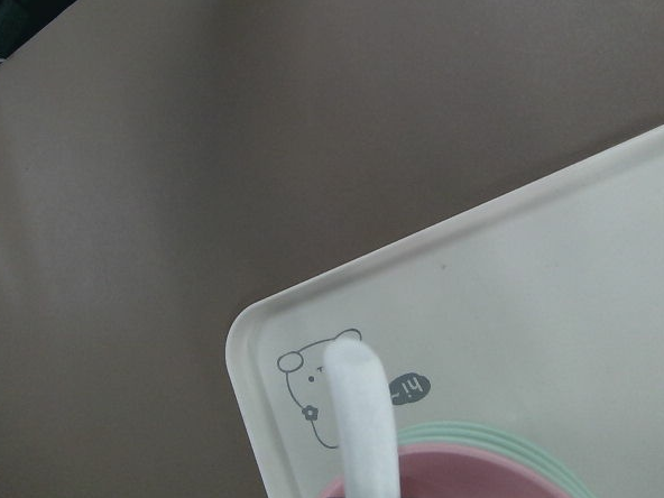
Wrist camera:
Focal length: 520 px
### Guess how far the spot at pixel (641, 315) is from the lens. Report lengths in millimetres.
~256mm

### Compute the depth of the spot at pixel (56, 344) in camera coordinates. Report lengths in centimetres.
~40.7cm

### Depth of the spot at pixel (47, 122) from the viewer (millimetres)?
~422mm

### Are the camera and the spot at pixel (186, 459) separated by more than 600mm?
nope

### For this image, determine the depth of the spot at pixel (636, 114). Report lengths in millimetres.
~261mm

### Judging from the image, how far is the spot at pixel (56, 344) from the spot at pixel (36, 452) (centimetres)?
~8.8cm

